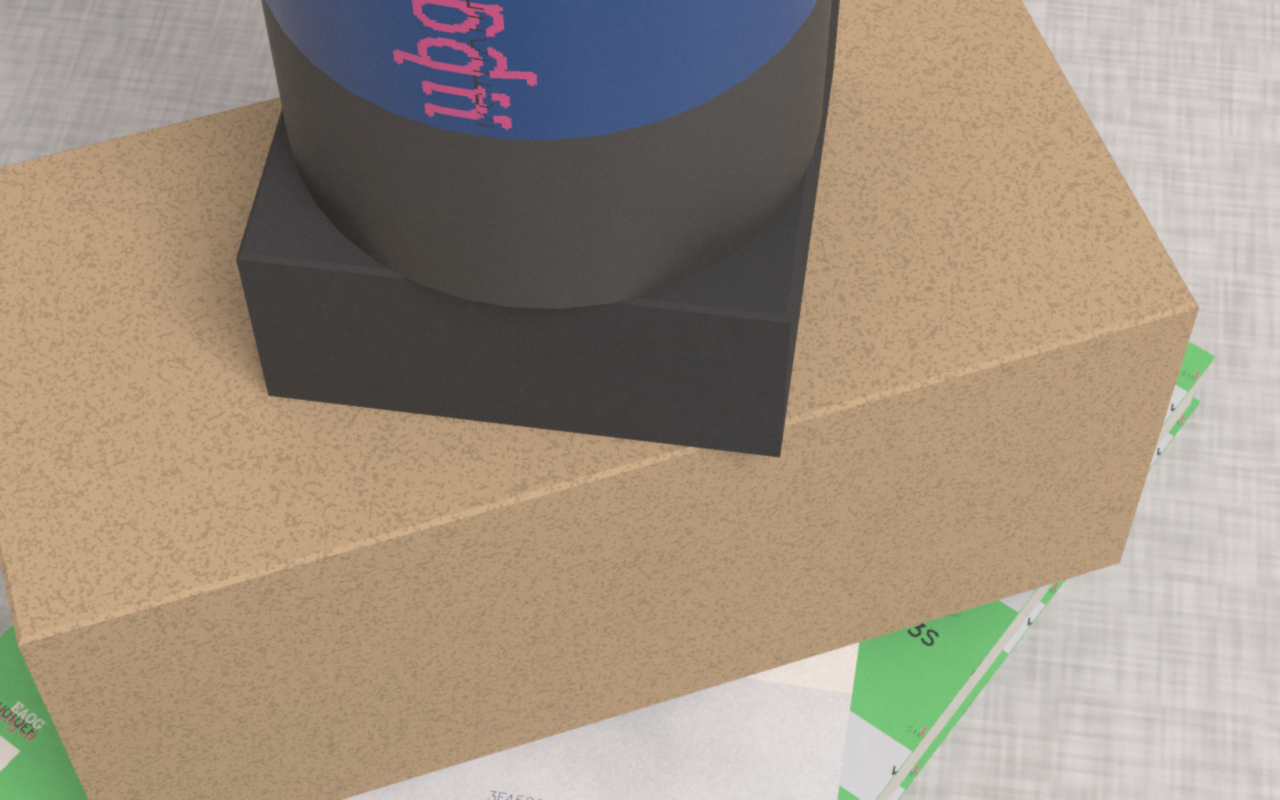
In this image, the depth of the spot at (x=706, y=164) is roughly 35.5 centimetres.
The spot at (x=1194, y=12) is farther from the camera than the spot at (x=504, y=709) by 16.7 centimetres.
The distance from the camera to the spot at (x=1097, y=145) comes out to 44.2 centimetres.
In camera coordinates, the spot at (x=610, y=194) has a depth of 35.1 centimetres.
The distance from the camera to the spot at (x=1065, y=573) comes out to 49.1 centimetres.
